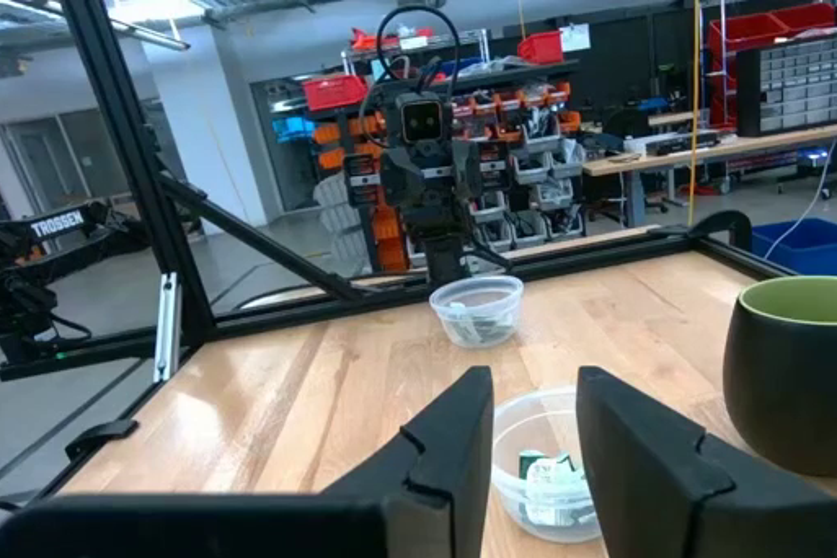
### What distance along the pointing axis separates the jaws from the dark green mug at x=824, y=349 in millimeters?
I'd say 158 mm.

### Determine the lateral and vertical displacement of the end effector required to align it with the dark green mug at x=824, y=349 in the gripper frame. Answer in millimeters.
The gripper should go 172 mm right and 70 mm down.

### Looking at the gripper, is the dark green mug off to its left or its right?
Right, no doubt.

